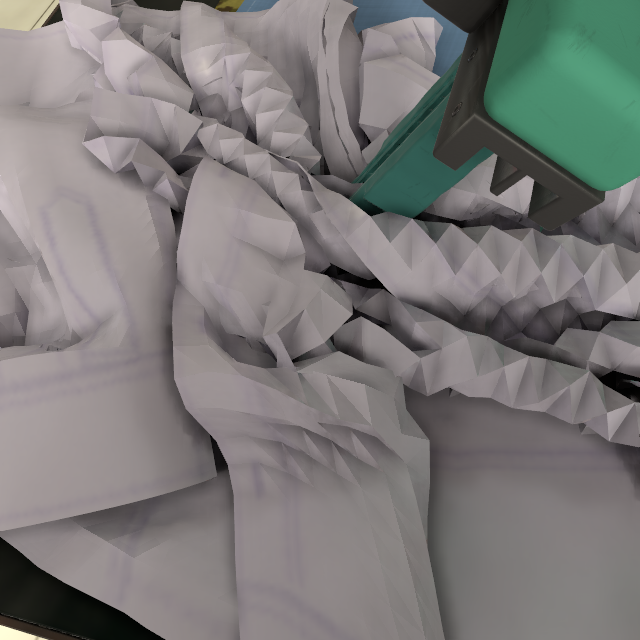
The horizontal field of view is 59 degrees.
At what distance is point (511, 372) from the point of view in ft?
0.739

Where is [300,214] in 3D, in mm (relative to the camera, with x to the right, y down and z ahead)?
(-9, -51, 269)

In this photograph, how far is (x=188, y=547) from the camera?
0.232m

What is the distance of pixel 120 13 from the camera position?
14.90 inches

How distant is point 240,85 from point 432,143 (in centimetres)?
15.8

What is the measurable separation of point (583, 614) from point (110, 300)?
0.229m

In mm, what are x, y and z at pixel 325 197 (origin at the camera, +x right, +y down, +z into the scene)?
(3, -57, 261)

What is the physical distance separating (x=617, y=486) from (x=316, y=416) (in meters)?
0.132

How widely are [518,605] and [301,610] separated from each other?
84 millimetres

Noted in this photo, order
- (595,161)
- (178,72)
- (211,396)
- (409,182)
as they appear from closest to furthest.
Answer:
(595,161), (211,396), (409,182), (178,72)

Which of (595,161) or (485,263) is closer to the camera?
(595,161)

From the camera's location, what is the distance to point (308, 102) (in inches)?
14.33

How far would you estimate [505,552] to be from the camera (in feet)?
0.744

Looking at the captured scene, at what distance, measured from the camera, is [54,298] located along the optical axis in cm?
29.0

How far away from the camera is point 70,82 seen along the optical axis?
0.406m

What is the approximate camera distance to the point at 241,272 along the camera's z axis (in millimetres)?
247

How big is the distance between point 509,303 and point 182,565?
7.30 inches

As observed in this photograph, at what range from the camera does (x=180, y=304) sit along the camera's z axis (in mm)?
253

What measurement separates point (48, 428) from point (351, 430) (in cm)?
12.5

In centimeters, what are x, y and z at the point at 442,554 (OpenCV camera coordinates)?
(5.0, 9.6, 22.9)

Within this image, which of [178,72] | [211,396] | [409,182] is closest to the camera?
[211,396]

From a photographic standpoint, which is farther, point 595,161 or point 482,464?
point 482,464
